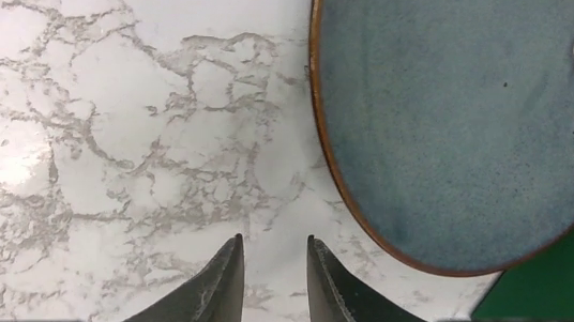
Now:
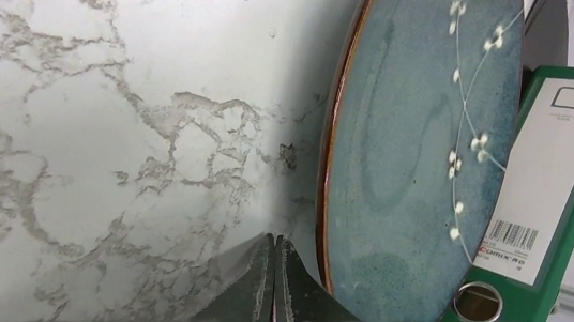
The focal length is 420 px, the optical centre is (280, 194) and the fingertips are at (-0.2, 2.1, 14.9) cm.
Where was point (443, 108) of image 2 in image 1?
out of view
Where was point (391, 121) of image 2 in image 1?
[449, 21]
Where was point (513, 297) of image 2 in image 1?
out of view
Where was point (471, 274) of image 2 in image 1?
out of view
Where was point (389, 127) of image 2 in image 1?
[447, 29]
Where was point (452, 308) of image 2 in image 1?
out of view
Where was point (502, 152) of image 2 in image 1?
out of view
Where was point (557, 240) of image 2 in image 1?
out of view
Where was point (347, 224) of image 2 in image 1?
[391, 136]
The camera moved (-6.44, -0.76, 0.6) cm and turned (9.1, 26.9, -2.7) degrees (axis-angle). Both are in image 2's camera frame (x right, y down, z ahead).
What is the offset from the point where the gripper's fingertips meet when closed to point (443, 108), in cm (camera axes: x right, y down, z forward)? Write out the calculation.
Match in image 1: out of view, so can't triangulate
Estimated depth ≈ 22.7 cm
Right of the camera = (x - centre x) × depth / focal length = (443 - 280) × 22.7 / 420 = 8.8 cm
Down from the camera = (y - centre y) × depth / focal length = (108 - 194) × 22.7 / 420 = -4.6 cm
From the fingertips = (right, down, depth) - fingertips = (8.8, -4.6, 22.7) - (-0.2, 2.1, 14.9) = (9.0, -6.7, 7.8) cm
Between the fingers? no
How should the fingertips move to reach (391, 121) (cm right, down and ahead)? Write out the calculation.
Match in image 1: (449, 21)
Lens distortion: small
Without the rotation = (449, 21) rotated by (-9.1, -26.9, 2.7) degrees = (246, 108)
Disparity in x = 246 - 391 = -145 px
Pixels from centre = 246 - 280 = -34 px
Depth = (focal length × move right - pixels from centre × move ahead) / disparity = (420 × (-6.44) - (-34) × 0.6) / (-145) = (-2704.8 - (-20.4)) / (-145) = -2684.4 / (-145) = 18.5 cm
Right of the camera = (x - centre x) × depth / focal length = (391 - 280) × 18.5 / 420 = 4.9 cm
Down from the camera = (y - centre y) × depth / focal length = (121 - 194) × 18.5 / 420 = -3.2 cm
From the fingertips = (right, down, depth) - fingertips = (4.9, -3.2, 18.5) - (-0.2, 2.1, 14.9) = (5.1, -5.3, 3.6) cm
Between the fingers? no
